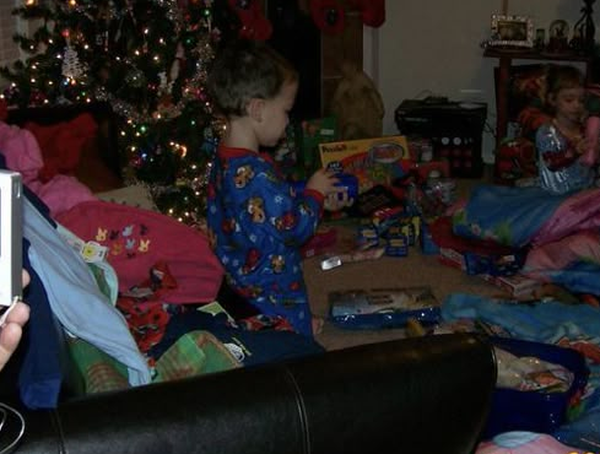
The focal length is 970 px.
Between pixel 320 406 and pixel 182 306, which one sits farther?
pixel 182 306

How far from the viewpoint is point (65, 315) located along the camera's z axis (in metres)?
1.87

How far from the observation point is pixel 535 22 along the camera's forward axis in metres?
5.38

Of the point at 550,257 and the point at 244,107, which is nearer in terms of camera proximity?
the point at 244,107

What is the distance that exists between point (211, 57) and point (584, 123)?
1.63 m

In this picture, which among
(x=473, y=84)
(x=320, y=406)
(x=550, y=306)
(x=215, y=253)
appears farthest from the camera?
(x=473, y=84)

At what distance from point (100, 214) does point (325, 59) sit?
3290 millimetres

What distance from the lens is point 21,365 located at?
152cm

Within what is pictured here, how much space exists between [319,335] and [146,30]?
150cm

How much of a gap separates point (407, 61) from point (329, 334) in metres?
2.77

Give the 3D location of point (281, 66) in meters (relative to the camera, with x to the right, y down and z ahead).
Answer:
(-0.05, -0.44, 2.68)

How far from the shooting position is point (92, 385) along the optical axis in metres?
1.82

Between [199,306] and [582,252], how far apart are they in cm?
174

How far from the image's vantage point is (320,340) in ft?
11.0

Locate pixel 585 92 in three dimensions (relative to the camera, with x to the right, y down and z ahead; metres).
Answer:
(1.37, -0.64, 4.60)

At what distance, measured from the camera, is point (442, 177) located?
4.78 m

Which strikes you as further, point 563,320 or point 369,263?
point 369,263

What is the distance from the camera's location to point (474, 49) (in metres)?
5.61

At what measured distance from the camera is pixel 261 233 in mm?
2678

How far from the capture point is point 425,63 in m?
5.73

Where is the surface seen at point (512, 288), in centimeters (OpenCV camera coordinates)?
(80, 23, 364)

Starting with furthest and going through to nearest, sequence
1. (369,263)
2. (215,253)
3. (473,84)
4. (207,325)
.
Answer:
(473,84) > (369,263) > (215,253) > (207,325)

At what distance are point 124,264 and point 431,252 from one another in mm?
1955
